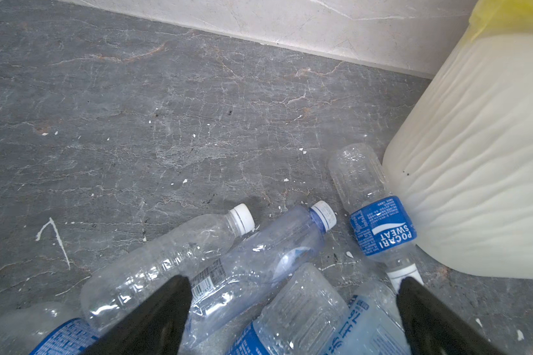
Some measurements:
Q1. Would nudging the bottle seen at [182, 251] a little to the left in the camera's view make the gap between the bottle seen at [182, 251] and the gripper smaller or larger?
A1. larger

Q2. From the camera's view, does putting your hand on the left side of the white cap seen at [321, 207] and pushing move the white cap seen at [321, 207] toward the bottle seen at [182, 251]?
A2. no

